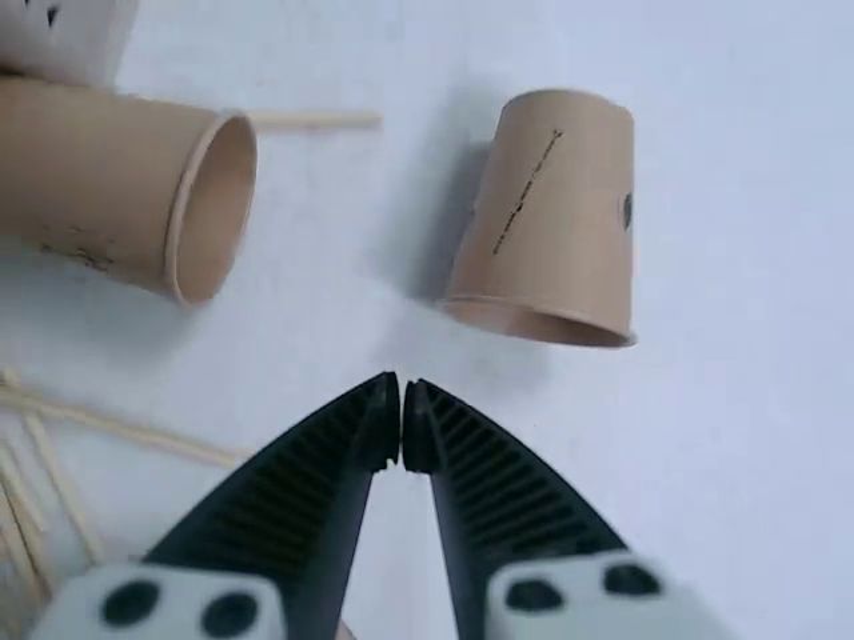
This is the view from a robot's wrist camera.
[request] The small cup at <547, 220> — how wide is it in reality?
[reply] Approximately 5.7 cm
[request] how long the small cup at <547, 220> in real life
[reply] Approximately 9.5 cm
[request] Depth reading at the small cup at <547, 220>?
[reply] Approximately 20.1 cm
